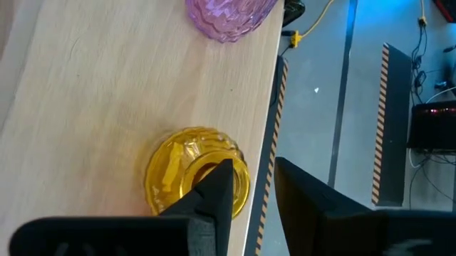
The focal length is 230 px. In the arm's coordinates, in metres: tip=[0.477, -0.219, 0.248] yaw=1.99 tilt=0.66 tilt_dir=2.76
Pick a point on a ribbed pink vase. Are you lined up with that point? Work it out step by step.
Ribbed pink vase: pixel (225, 18)
Spot straight below the gripper: (187, 158)
Gap right in the image: about 0.019 m
Gap up in the image: about 0.113 m
Image right, in the arm's axes = (cos(yaw), sin(yaw)) = (cos(1.99), sin(1.99)) = (-0.407, 0.913)
Image up, in the arm's axes = (-sin(yaw), cos(yaw)) = (-0.913, -0.407)
Move = gap right * image right + gap up * image up = 0.019 * (-0.407, 0.913) + 0.113 * (-0.913, -0.407) = (-0.111, -0.029) m
Goal = tip + move = (0.477, -0.219) + (-0.111, -0.029) = (0.366, -0.248) m
Length of the move = sqrt((-0.111)^2 + (-0.029)^2) = 0.115 m
Lined up (within 0.02 m)? 0.115 >= 0.02, so no
